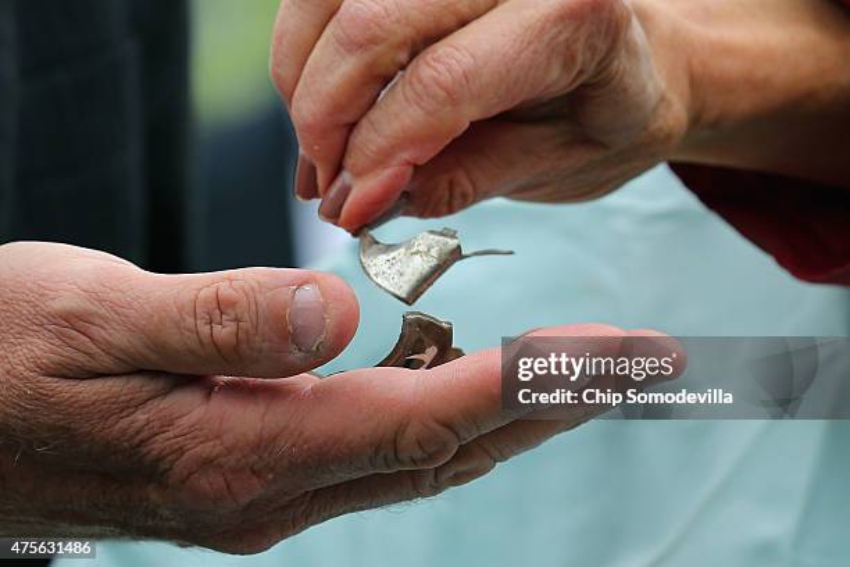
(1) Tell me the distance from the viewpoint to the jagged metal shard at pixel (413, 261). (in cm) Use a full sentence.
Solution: The photo places the jagged metal shard at pixel (413, 261) at a depth of 46 centimeters.
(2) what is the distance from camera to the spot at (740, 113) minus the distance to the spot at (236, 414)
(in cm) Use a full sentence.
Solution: Along the optical axis, the spot at (740, 113) lies beyond the spot at (236, 414) by 16 centimeters.
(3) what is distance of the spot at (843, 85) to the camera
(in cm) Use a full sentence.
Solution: The spot at (843, 85) sits 58 centimeters from the camera.
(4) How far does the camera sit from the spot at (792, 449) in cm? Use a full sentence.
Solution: The z-distance from the camera to the spot at (792, 449) is 55 centimeters.
